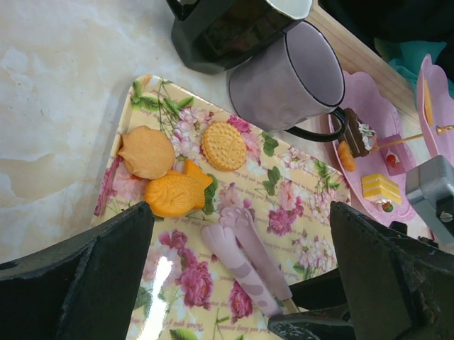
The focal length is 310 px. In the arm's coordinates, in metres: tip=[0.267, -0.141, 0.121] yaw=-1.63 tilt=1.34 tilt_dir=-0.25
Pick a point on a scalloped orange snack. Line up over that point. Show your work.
Scalloped orange snack: at (174, 194)
Where the gripper would land: (149, 240)
Offset right in the image ≈ 0.006 m
Offset up in the image ≈ 0.031 m
Image right, in the arm's axes = (cos(yaw), sin(yaw)) = (cos(-1.63), sin(-1.63)) = (-0.059, -0.998)
Image up, in the arm's axes = (-sin(yaw), cos(yaw)) = (0.998, -0.059)
Move = offset right * image right + offset up * image up = 0.006 * (-0.059, -0.998) + 0.031 * (0.998, -0.059) = (0.031, -0.008) m
Target = tip + move = (0.267, -0.141) + (0.031, -0.008) = (0.298, -0.149) m
Length of the move = sqrt(0.031^2 + (-0.008)^2) = 0.032 m
Lined up already (within 0.02 m)? 0.032 >= 0.02, so no
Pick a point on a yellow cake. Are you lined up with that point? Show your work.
Yellow cake: at (380, 189)
Where the gripper would land: (149, 240)
Offset right in the image ≈ 0.314 m
Offset up in the image ≈ 0.102 m
Image right, in the arm's axes = (cos(yaw), sin(yaw)) = (cos(-1.63), sin(-1.63)) = (-0.059, -0.998)
Image up, in the arm's axes = (-sin(yaw), cos(yaw)) = (0.998, -0.059)
Move = offset right * image right + offset up * image up = 0.314 * (-0.059, -0.998) + 0.102 * (0.998, -0.059) = (0.083, -0.319) m
Target = tip + move = (0.267, -0.141) + (0.083, -0.319) = (0.350, -0.460) m
Length of the move = sqrt(0.083^2 + (-0.319)^2) = 0.330 m
Lined up (within 0.02 m)? 0.330 >= 0.02, so no
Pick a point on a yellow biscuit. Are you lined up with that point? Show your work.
Yellow biscuit: at (223, 145)
Where the gripper would land: (149, 240)
Offset right in the image ≈ 0.053 m
Offset up in the image ≈ 0.089 m
Image right, in the arm's axes = (cos(yaw), sin(yaw)) = (cos(-1.63), sin(-1.63)) = (-0.059, -0.998)
Image up, in the arm's axes = (-sin(yaw), cos(yaw)) = (0.998, -0.059)
Move = offset right * image right + offset up * image up = 0.053 * (-0.059, -0.998) + 0.089 * (0.998, -0.059) = (0.086, -0.058) m
Target = tip + move = (0.267, -0.141) + (0.086, -0.058) = (0.353, -0.199) m
Length of the move = sqrt(0.086^2 + (-0.058)^2) = 0.104 m
Lined up (within 0.02 m)? 0.104 >= 0.02, so no
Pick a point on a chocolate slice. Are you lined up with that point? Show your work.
Chocolate slice: at (360, 134)
Where the gripper would land: (149, 240)
Offset right in the image ≈ 0.262 m
Offset up in the image ≈ 0.167 m
Image right, in the arm's axes = (cos(yaw), sin(yaw)) = (cos(-1.63), sin(-1.63)) = (-0.059, -0.998)
Image up, in the arm's axes = (-sin(yaw), cos(yaw)) = (0.998, -0.059)
Move = offset right * image right + offset up * image up = 0.262 * (-0.059, -0.998) + 0.167 * (0.998, -0.059) = (0.151, -0.271) m
Target = tip + move = (0.267, -0.141) + (0.151, -0.271) = (0.418, -0.412) m
Length of the move = sqrt(0.151^2 + (-0.271)^2) = 0.310 m
Lined up (within 0.02 m)? 0.310 >= 0.02, so no
